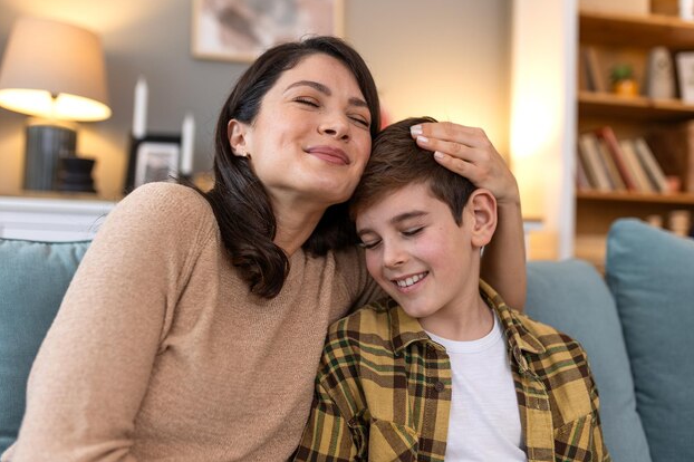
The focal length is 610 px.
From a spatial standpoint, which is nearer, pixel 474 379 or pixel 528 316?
pixel 474 379

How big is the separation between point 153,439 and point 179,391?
78mm

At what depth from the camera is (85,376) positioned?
73cm

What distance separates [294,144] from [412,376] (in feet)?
1.47

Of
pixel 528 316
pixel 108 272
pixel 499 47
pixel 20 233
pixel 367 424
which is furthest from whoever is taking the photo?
pixel 499 47

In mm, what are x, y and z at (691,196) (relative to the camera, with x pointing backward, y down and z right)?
(-2881, -162, 1637)

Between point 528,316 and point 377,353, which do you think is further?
point 528,316

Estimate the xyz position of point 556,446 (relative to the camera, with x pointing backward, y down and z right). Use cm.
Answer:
(-104, 37, 36)

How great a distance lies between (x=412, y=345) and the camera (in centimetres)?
108

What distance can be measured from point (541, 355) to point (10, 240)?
3.26 feet

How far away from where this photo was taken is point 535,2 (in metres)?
2.84

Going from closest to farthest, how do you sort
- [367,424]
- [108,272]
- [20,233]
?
[108,272] < [367,424] < [20,233]

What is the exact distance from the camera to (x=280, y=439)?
98 cm

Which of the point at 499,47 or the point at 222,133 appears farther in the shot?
the point at 499,47

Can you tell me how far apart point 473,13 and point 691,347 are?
2218 mm

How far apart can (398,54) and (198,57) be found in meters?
0.96

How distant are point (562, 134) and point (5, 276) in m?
2.26

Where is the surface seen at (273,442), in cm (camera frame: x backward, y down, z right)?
(-97, 34, -12)

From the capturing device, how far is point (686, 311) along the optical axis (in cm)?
131

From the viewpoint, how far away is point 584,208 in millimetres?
3158

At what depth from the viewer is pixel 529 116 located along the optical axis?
2864mm

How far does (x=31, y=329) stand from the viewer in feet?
3.29

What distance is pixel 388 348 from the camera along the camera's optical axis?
107 cm
